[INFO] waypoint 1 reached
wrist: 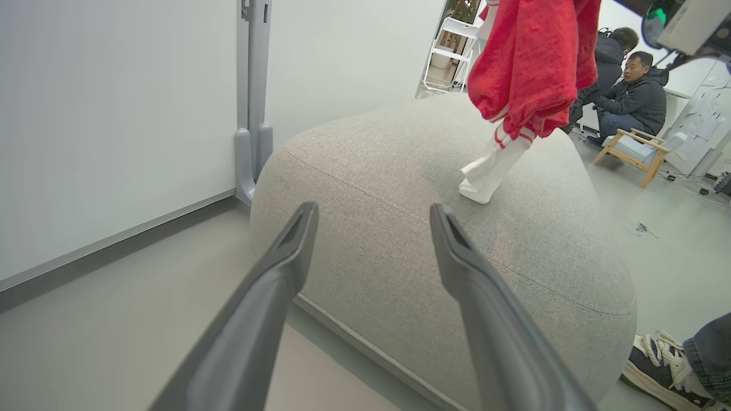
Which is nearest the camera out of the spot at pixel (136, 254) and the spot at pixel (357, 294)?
the spot at pixel (357, 294)
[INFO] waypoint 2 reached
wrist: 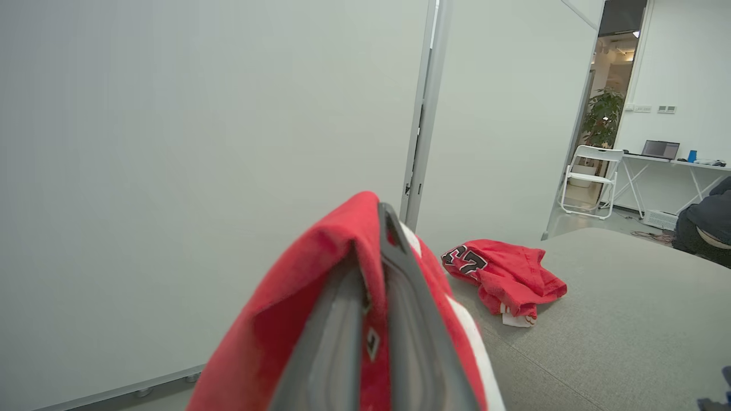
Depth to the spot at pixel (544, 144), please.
approximately 1.254 m
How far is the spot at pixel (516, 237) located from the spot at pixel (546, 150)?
approximately 0.428 m
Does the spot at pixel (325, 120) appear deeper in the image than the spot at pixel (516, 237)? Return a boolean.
false
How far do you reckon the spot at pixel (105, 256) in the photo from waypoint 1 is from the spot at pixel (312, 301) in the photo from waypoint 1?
approximately 0.461 m
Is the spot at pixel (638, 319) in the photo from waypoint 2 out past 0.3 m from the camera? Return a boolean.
true
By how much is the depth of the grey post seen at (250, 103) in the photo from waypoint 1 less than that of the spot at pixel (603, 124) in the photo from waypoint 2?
3.199 m
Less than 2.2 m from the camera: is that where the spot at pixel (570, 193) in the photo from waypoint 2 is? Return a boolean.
false
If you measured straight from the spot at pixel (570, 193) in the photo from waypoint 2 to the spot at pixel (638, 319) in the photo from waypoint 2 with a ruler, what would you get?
approximately 4.283 m
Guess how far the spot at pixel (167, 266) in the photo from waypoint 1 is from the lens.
approximately 0.566 m
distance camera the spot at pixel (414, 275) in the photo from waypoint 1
approximately 0.334 m
